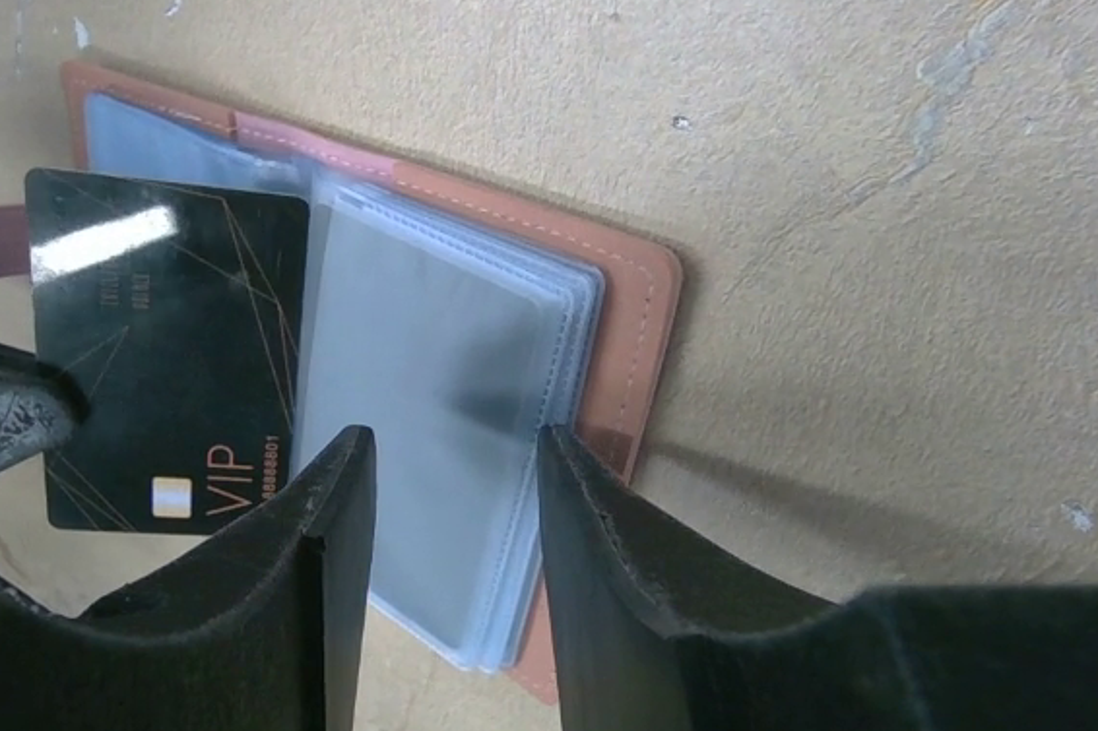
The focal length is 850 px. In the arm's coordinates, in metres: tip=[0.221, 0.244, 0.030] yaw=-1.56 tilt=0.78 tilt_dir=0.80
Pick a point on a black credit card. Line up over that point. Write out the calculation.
Black credit card: pixel (165, 262)
Going straight down, the gripper lands at: (494, 415)
Gap right in the image ≈ -0.068 m
Gap up in the image ≈ 0.024 m
Image right, in the arm's axes = (cos(yaw), sin(yaw)) = (cos(-1.56), sin(-1.56)) = (0.011, -1.000)
Image up, in the arm's axes = (-sin(yaw), cos(yaw)) = (1.000, 0.011)
Move = gap right × image right + gap up × image up = -0.068 × (0.011, -1.000) + 0.024 × (1.000, 0.011) = (0.023, 0.068) m
Goal = tip + move = (0.221, 0.244) + (0.023, 0.068) = (0.244, 0.312) m
Length of the move = √(0.023² + 0.068²) = 0.072 m
Lined up to begin with (within 0.02 m)? 0.072 ≥ 0.02, so no
